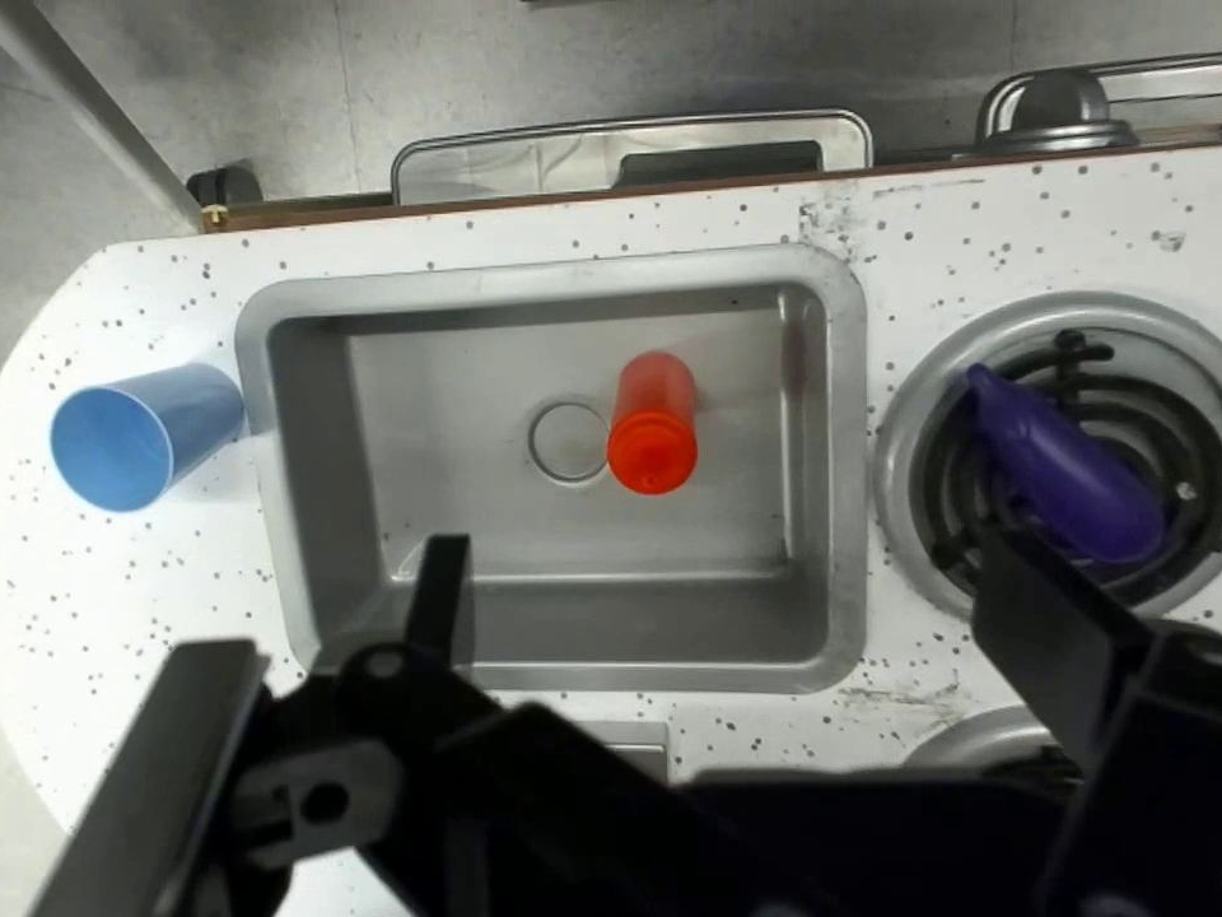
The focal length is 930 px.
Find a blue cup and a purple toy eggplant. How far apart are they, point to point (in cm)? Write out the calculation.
Blue cup: at (136, 428), depth ~ 33.8 cm
Purple toy eggplant: at (1092, 501), depth ~ 29.3 cm
Gap across the image ~ 32.2 cm
Depth gap = 33.8 - 29.3 = 4.5 cm
Distance = sqrt(gap across the image**2 + depth gap**2) = sqrt(32.2**2 + 4.5**2) = 32.5 cm
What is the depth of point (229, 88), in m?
0.907
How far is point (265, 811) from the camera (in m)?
0.108
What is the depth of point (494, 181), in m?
0.461
